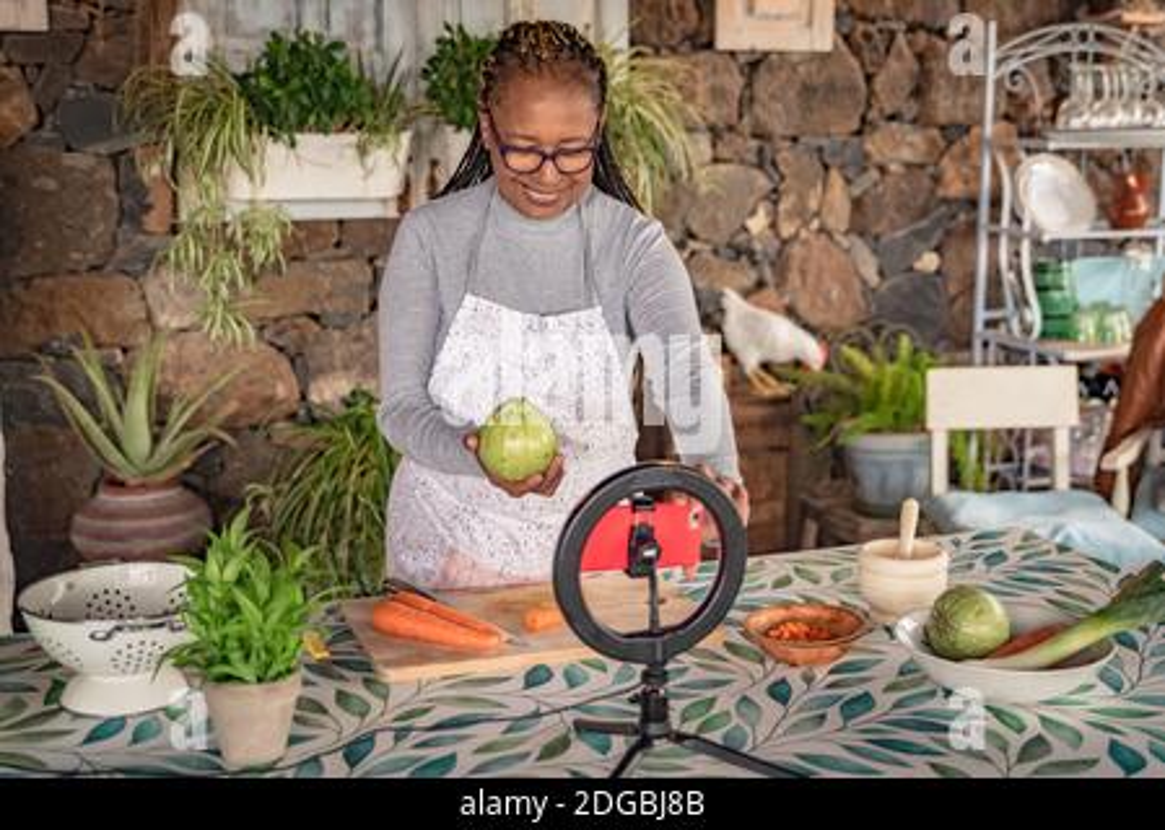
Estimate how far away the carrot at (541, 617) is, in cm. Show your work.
Endpoints: (523, 623), (560, 611)
True span ≈ 5.0 cm
Span in pixels = √((560 − 523)² + (623 − 611)²) = 39 px
Focal length ≈ 1420 px
Distance from the camera = focal length × true span ÷ span in pixels = 1420 × 5.0 ÷ 39 = 182.1 cm
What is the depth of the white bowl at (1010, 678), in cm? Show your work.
Endpoints: (896, 641), (1114, 641)
True span ≈ 25.0 cm
Span in pixels = 1114 − 896 = 218 px
Distance from the camera = focal length × true span ÷ span in pixels = 1420 × 25.0 ÷ 218 = 162.8 cm
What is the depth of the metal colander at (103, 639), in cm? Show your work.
Endpoints: (28, 632), (187, 633)
True span ≈ 17.7 cm
Span in pixels = √((187 − 28)² + (633 − 632)²) = 159 px
Distance from the camera = focal length × true span ÷ span in pixels = 1420 × 17.7 ÷ 159 = 158.1 cm
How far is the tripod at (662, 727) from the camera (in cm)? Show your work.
Endpoints: (608, 775), (805, 775)
True span ≈ 20.8 cm
Span in pixels = 805 − 608 = 197 px
Distance from the camera = focal length × true span ÷ span in pixels = 1420 × 20.8 ÷ 197 = 149.9 cm
